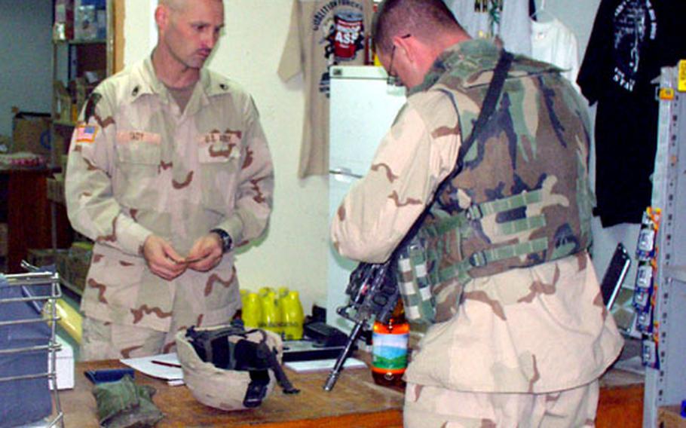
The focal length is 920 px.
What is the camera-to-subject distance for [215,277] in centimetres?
306

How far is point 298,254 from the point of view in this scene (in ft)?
19.4

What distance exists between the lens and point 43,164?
7.84m

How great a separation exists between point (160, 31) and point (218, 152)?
1.43 ft

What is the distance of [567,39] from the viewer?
3672 millimetres

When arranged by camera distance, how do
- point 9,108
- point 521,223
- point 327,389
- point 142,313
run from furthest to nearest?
point 9,108
point 142,313
point 327,389
point 521,223

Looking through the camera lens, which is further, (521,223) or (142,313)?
(142,313)

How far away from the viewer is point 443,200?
186 centimetres

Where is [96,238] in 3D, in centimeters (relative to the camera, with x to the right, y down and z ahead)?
(-77, 8, 286)

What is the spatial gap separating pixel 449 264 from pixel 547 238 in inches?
8.0

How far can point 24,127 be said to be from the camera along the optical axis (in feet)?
27.7

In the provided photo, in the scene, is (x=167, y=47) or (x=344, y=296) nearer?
(x=167, y=47)

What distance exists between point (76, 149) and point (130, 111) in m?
0.21

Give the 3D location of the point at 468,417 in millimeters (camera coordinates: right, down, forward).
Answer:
(248, 404, 1823)

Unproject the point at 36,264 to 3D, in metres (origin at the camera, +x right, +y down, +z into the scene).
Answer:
(-2.51, 0.41, 7.56)

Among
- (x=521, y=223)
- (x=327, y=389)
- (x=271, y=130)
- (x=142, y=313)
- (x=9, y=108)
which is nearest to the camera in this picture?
(x=521, y=223)

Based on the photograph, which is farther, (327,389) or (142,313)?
(142,313)

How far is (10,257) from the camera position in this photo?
7832mm

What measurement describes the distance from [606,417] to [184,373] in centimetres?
111

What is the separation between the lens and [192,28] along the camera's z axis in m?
2.92

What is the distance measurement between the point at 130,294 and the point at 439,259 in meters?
1.37

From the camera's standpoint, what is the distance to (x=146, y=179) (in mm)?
2932

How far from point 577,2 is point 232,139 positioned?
1.49m
